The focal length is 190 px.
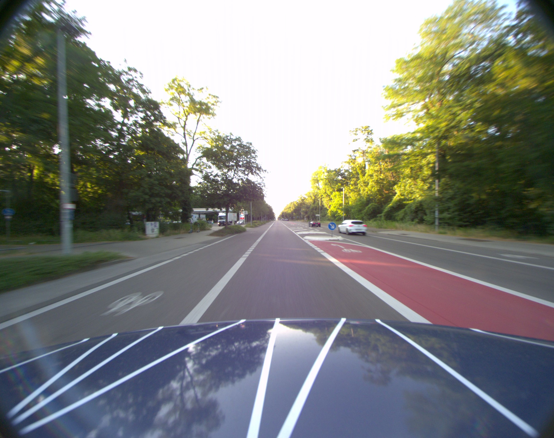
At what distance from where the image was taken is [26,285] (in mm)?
5296

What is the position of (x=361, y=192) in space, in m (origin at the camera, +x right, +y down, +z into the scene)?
(21.04, -7.32, 49.26)

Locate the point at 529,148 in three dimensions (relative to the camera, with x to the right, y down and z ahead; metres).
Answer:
(13.14, -3.80, 10.15)

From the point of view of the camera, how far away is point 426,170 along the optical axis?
2134cm

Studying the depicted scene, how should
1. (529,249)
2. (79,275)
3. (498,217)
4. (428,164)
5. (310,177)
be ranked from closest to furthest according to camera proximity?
(79,275), (529,249), (498,217), (428,164), (310,177)

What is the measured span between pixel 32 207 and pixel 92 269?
27.2 metres

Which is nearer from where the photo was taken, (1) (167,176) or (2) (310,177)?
(1) (167,176)

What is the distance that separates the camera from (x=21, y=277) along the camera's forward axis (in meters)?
5.39

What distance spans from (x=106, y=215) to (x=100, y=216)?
13.5ft

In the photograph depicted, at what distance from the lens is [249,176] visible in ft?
81.7

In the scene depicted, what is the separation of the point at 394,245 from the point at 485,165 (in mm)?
5841

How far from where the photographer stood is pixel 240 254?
9.42 meters

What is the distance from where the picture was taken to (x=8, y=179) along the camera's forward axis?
22159 millimetres

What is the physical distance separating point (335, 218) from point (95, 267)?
5208 centimetres

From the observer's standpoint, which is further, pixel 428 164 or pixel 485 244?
pixel 428 164

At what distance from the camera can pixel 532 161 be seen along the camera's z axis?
306 inches

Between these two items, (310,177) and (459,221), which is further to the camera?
(310,177)

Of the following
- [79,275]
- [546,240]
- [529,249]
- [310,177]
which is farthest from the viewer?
[310,177]

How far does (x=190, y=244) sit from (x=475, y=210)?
72.7 ft

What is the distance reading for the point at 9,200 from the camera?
21.4m

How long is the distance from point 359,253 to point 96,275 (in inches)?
400

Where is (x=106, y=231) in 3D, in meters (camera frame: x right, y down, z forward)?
(-15.66, 0.93, 17.81)

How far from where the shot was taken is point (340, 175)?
6247 cm
